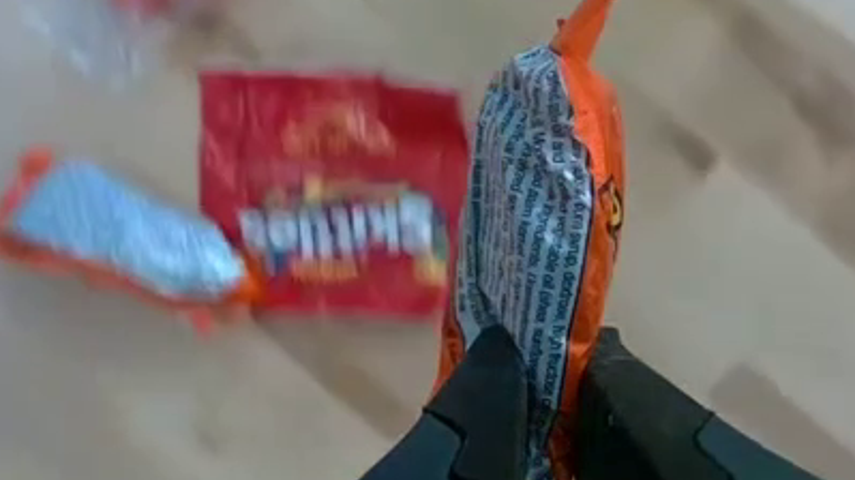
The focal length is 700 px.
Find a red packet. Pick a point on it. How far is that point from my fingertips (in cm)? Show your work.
Where the fingertips would meet: at (565, 365), depth ≈ 10.9 cm
Red packet: at (333, 146), depth ≈ 20.6 cm
Forward = object depth - fingertip depth = 20.6 - 10.9 = 9.7 cm
Right of the fingertips ≈ -5.9 cm
Down from the fingertips ≈ -4.8 cm
Straight-line distance = √(forward² + right² + down²) = √(9.7² + (-5.9)² + (-4.8)²) = 12.3 cm
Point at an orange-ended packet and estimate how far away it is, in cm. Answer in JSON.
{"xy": [547, 185], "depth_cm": 9.2}
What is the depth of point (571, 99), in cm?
9.3
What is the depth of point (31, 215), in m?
0.192
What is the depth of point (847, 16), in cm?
22.0
